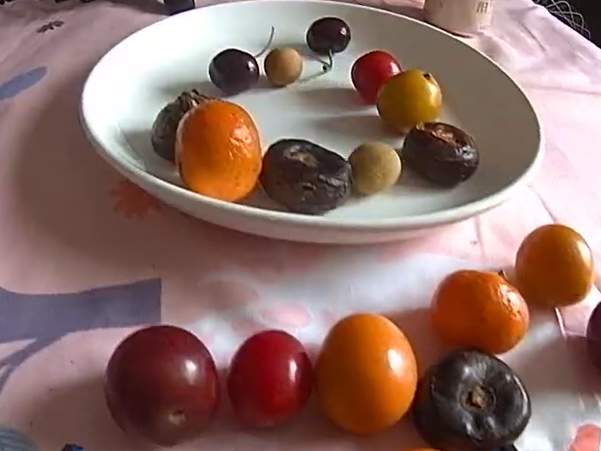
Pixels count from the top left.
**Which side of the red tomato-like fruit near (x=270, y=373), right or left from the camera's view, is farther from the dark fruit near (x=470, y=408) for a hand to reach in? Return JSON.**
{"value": "left"}

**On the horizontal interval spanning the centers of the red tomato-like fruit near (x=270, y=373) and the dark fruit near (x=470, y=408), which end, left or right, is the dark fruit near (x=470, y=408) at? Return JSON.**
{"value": "right"}

